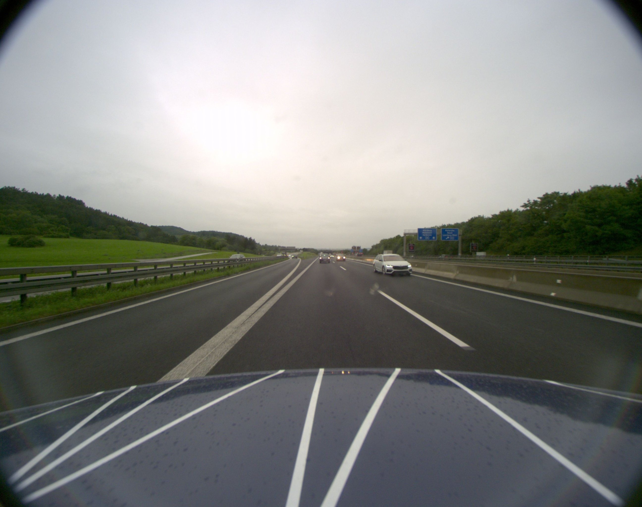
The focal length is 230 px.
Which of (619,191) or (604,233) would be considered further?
(619,191)

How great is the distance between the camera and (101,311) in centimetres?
733

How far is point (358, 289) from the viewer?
1029cm

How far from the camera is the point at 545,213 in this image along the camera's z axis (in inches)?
2034

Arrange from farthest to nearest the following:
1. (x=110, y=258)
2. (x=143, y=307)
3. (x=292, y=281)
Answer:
(x=110, y=258)
(x=292, y=281)
(x=143, y=307)

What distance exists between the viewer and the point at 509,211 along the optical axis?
58.5m

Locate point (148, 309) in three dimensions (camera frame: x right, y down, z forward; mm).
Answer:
(-5705, 1756, 7395)

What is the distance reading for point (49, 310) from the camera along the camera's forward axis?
661 centimetres

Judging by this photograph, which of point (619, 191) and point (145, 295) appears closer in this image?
point (145, 295)

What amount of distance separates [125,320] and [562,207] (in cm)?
6472

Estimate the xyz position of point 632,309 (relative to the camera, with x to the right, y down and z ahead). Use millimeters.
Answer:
(7125, 1236, 5177)

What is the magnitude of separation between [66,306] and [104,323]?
2.47 meters

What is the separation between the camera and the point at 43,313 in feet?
20.3

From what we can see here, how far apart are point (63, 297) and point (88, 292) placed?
3.52ft

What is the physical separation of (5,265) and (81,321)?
55.2m

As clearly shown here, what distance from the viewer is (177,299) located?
906 centimetres

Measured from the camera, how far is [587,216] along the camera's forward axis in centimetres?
3471

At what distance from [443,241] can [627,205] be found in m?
44.8

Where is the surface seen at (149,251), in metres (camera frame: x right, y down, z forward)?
(-53.76, -1.30, 70.16)

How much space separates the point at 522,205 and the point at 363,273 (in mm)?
58606

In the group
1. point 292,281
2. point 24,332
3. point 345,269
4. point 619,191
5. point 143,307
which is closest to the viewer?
point 24,332

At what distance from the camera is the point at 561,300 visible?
6651mm

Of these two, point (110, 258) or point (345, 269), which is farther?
point (110, 258)
